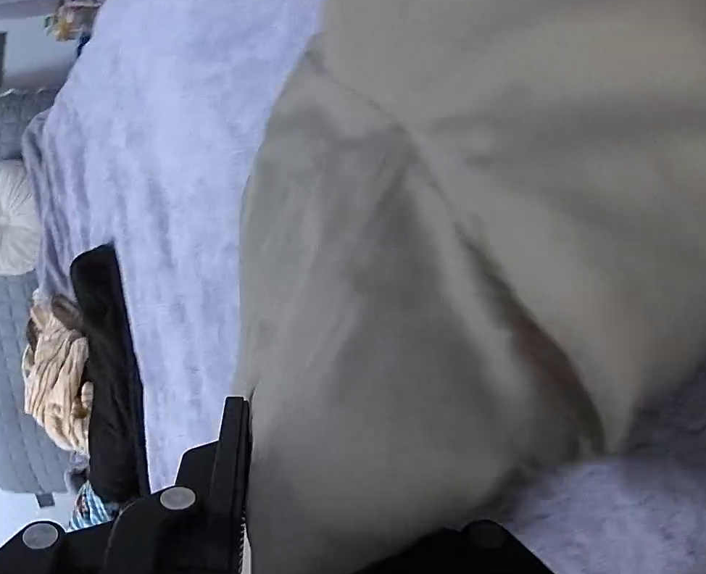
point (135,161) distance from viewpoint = 41.3 centimetres.
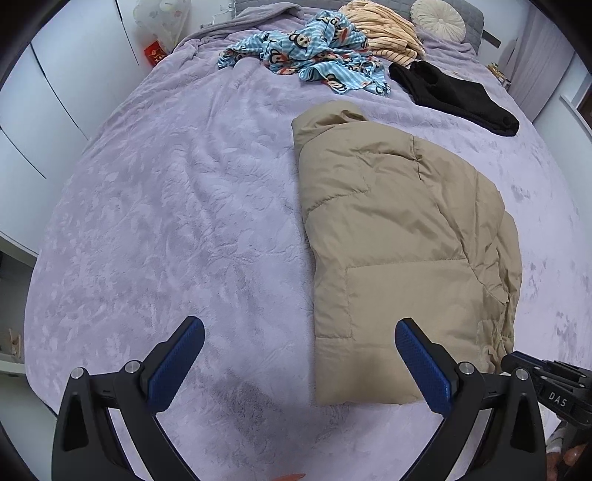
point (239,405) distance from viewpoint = 21.1 centimetres.
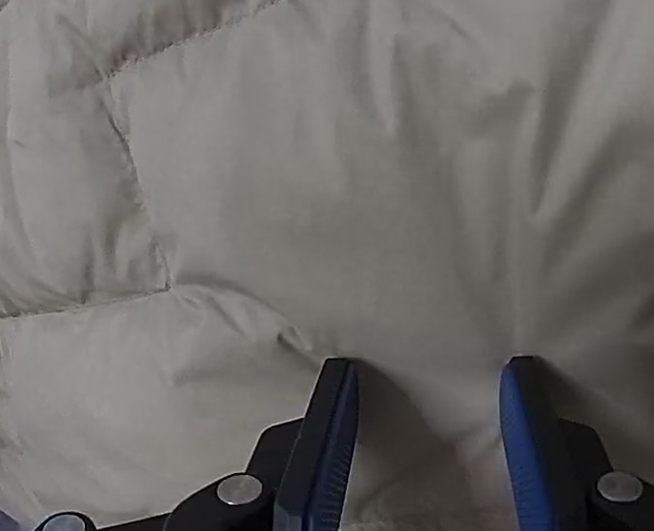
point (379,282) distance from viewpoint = 11.8 centimetres.
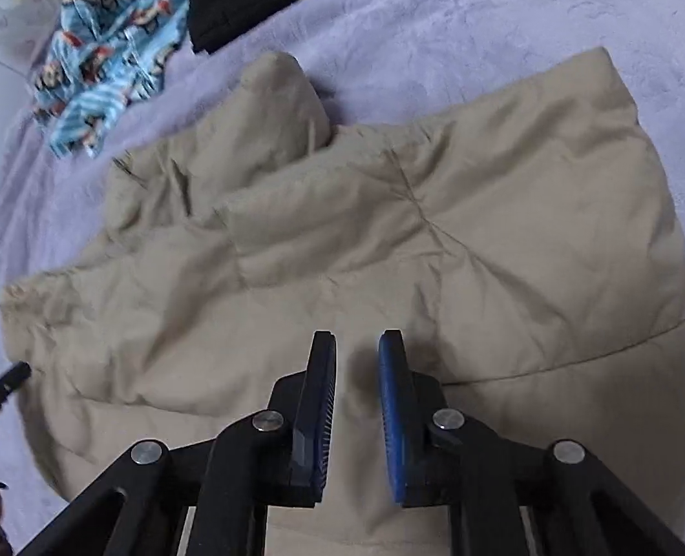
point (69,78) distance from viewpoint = 46.3 centimetres.
